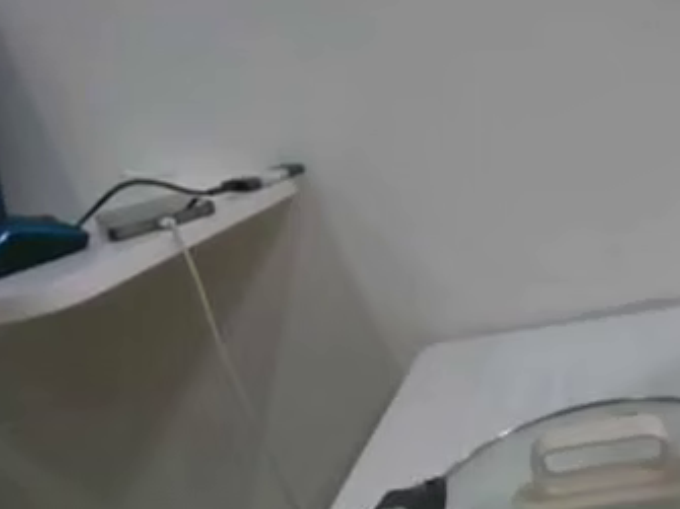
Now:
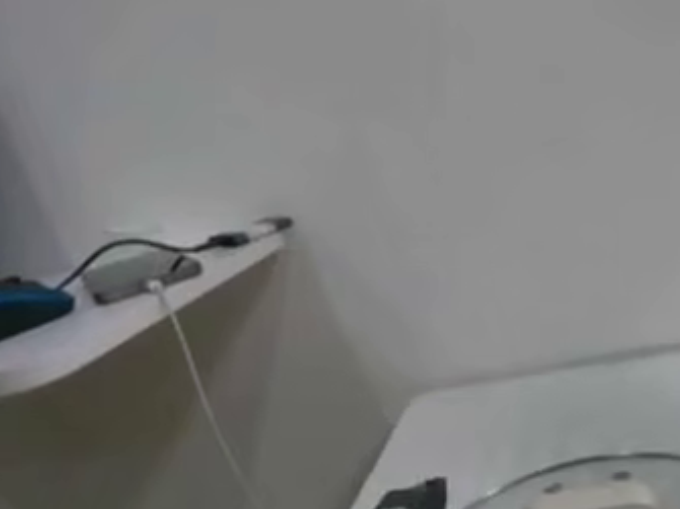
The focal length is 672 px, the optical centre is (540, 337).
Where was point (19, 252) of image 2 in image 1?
[33, 195]
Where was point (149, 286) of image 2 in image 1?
[162, 223]
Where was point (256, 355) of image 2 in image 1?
[269, 304]
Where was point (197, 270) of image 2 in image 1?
[211, 209]
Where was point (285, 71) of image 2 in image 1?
[297, 13]
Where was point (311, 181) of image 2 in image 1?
[324, 126]
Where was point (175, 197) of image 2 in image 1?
[188, 142]
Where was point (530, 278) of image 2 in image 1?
[543, 227]
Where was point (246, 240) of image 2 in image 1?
[259, 185]
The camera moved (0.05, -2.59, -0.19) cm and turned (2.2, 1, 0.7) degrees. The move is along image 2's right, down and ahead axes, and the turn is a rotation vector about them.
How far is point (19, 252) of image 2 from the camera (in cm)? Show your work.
Same point in image 1: (33, 195)
Lens distortion: too large to triangulate
Estimated depth ≈ 74.7 cm
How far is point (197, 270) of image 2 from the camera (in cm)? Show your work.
Same point in image 1: (211, 209)
Lens distortion: small
With the camera's turn undone = (211, 209) rotated by (-2.2, -1, -0.7) degrees = (197, 239)
Shift in y = 239 - 270 = -31 px
Pixels from centre = 239 - 337 = -98 px
Depth = (focal length * move down - pixels from centre * move ahead) / shift = (672 * (-2.59) - (-98) * (-0.19)) / (-31) = (-1740.48 - 18.62) / (-31) = -1759.1 / (-31) = 56.7 cm
